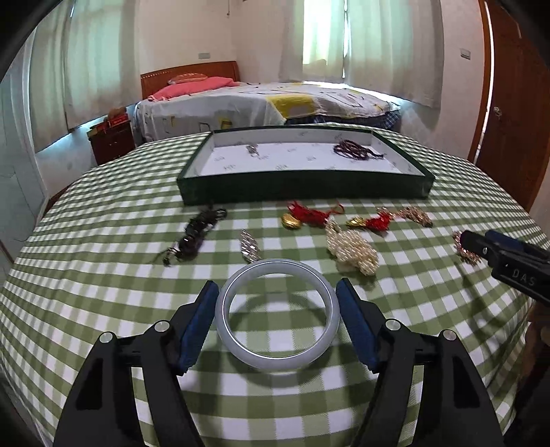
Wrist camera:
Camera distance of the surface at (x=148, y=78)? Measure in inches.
60.8 in.
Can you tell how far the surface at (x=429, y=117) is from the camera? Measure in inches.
47.9 in.
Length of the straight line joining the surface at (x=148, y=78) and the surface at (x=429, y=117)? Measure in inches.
110.4 in.
